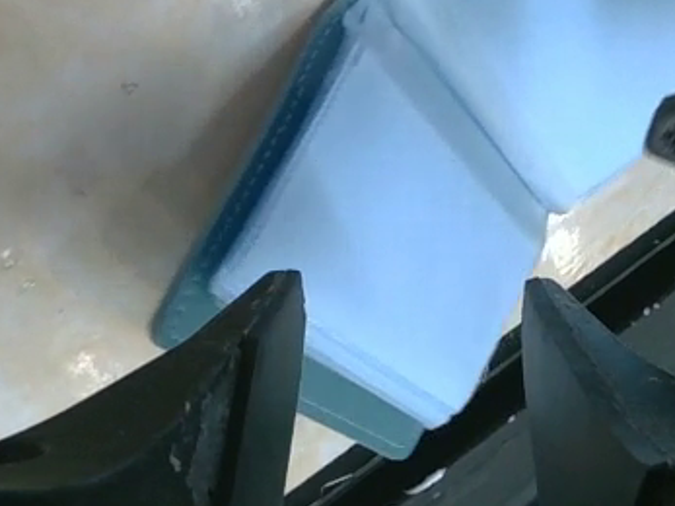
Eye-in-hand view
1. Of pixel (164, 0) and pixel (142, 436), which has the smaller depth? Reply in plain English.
Of pixel (164, 0) and pixel (142, 436), the shallower in depth is pixel (142, 436).
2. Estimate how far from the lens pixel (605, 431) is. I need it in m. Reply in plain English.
Looking through the camera, pixel (605, 431) is about 0.082m away.
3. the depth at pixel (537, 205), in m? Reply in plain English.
The distance from the camera to pixel (537, 205) comes out to 0.230m.
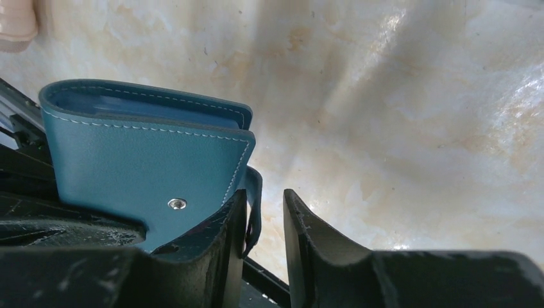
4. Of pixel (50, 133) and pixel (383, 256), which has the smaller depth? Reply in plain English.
Of pixel (50, 133) and pixel (383, 256), the shallower in depth is pixel (383, 256).
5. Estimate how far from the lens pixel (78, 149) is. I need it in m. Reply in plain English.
Looking through the camera, pixel (78, 149) is about 0.099m away.
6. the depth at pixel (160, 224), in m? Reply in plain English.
The distance from the camera to pixel (160, 224) comes out to 0.145m.
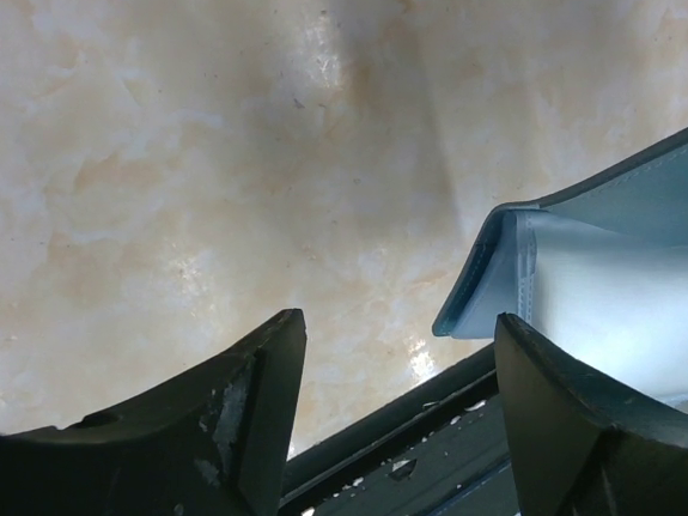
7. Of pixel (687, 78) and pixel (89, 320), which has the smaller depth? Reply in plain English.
Of pixel (687, 78) and pixel (89, 320), the shallower in depth is pixel (89, 320).
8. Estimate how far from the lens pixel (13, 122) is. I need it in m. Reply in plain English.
Looking through the camera, pixel (13, 122) is about 0.199m away.
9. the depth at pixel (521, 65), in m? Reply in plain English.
The distance from the camera to pixel (521, 65) comes out to 0.271m.
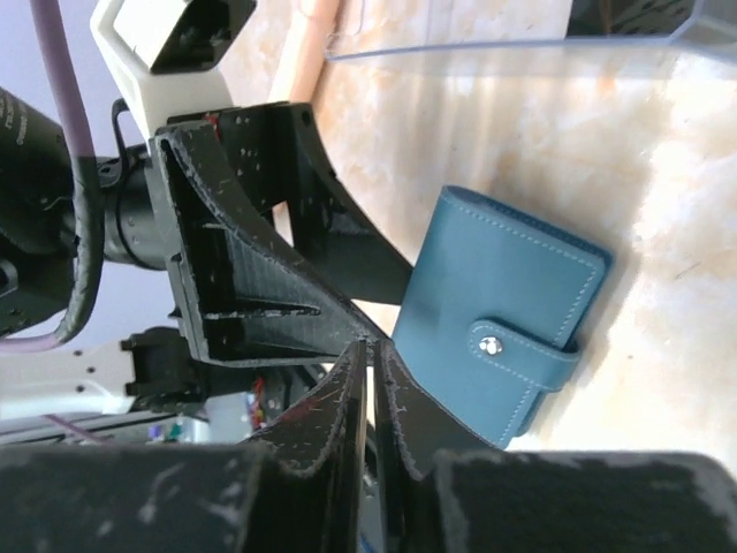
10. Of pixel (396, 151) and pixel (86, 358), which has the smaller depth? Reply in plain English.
Of pixel (396, 151) and pixel (86, 358), the shallower in depth is pixel (396, 151).
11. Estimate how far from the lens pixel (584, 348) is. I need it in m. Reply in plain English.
Looking through the camera, pixel (584, 348) is about 0.205m away.
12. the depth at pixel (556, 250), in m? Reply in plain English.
The distance from the camera to pixel (556, 250) comes out to 0.191m.
